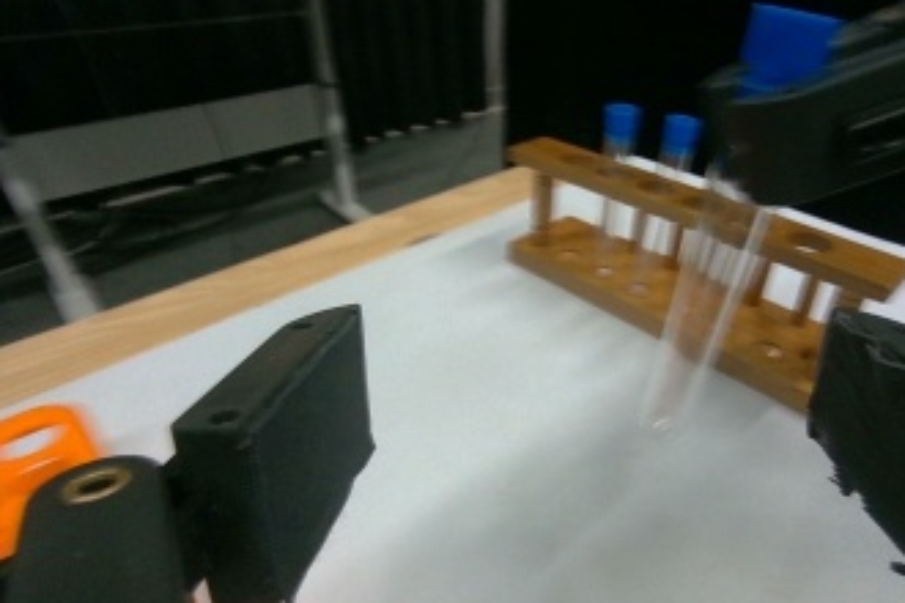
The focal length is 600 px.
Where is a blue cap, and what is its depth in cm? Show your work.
Location: (788, 34)
Opposite edges: (745, 47), (825, 64)
Size in the image = √((825 − 745)² + (64 − 47)²) = 82 px
Physical size ≈ 1.6 cm
Depth = focal length × physical size / size in the image = 600 × 1.6 / 82 = 11.7 cm
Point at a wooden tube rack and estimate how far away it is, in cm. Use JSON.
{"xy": [771, 346], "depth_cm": 34.1}
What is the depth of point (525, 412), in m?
0.31
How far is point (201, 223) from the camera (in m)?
1.80
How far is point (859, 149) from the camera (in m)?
0.12
